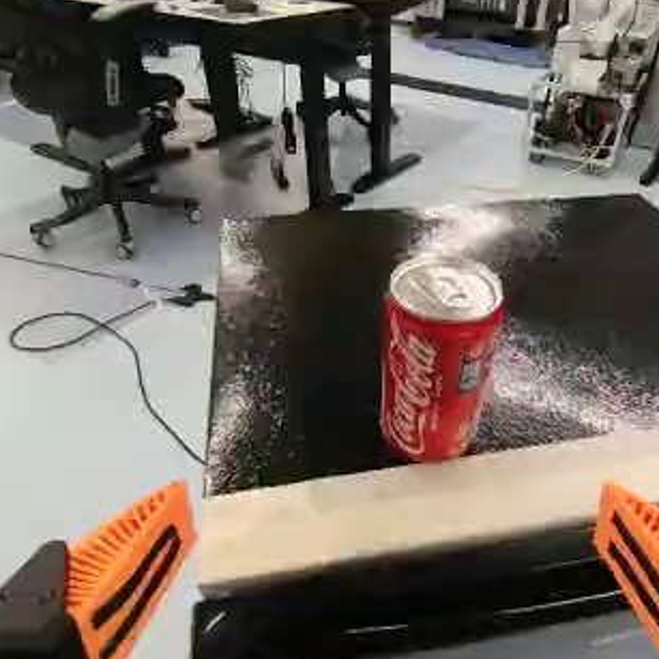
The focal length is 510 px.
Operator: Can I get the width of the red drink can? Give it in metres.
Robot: 0.056 m.
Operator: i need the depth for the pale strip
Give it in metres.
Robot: 0.268 m.
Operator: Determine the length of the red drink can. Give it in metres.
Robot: 0.117 m.
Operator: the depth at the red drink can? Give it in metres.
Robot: 0.243 m.
